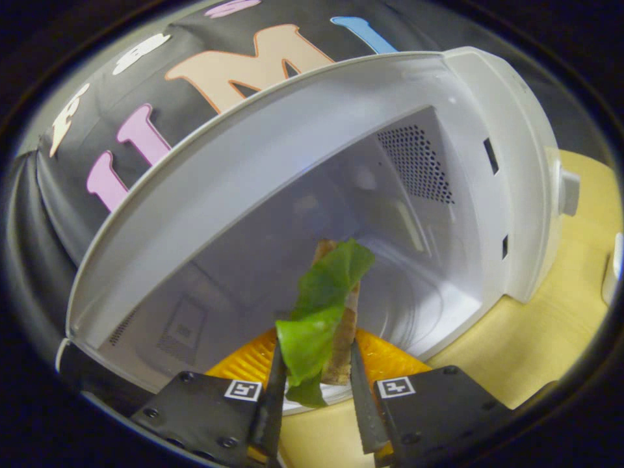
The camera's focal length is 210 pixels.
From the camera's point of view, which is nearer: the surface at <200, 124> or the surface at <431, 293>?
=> The surface at <431, 293>
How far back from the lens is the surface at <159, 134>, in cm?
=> 31.9 centimetres
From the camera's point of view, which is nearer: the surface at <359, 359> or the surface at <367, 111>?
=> The surface at <367, 111>
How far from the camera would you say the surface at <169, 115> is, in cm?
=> 30.6 centimetres
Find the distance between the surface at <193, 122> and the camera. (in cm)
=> 33.1 centimetres
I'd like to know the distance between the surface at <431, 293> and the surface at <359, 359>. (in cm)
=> 13.8 centimetres
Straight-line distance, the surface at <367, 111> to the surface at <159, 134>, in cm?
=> 48.1 centimetres
